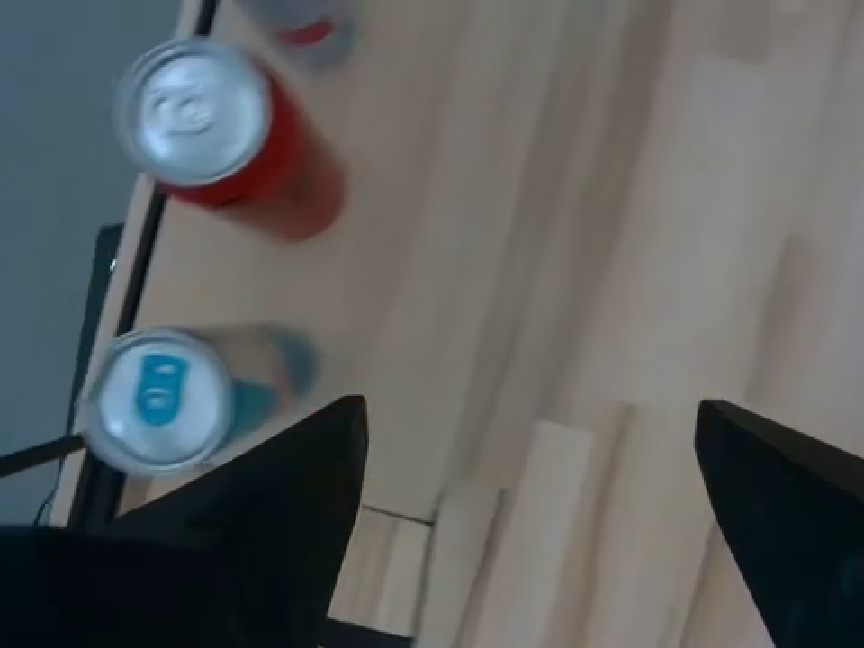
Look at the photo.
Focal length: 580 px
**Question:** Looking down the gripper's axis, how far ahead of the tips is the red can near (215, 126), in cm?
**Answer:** Something like 13.0 cm.

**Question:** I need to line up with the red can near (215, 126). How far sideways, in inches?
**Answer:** My estimate is 4.5 in to the left.

